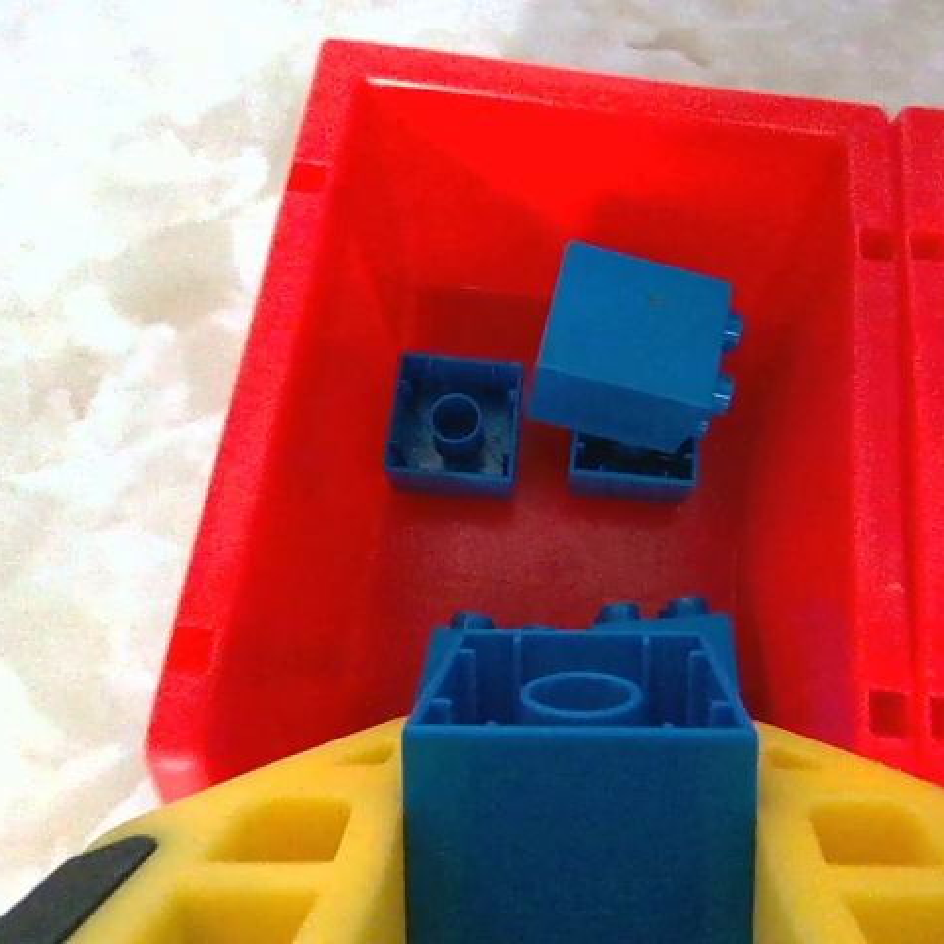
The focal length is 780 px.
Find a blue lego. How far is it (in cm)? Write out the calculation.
Pixel: (628, 372)
Edges: (544, 328), (729, 377)
Size in the image = √((729 − 544)² + (377 − 328)²) = 191 px
Physical size ≈ 4.1 cm
Depth = focal length × physical size / size in the image = 780 × 4.1 / 191 = 16.7 cm
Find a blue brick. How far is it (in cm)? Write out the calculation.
Pixel: (583, 762)
Edges: (404, 783), (756, 783)
Size in the image = 756 − 404 = 352 px
Physical size ≈ 3.1 cm
Depth = focal length × physical size / size in the image = 780 × 3.1 / 352 = 6.9 cm
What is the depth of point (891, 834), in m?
0.071
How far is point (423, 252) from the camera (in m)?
0.201
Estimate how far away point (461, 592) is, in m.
0.202
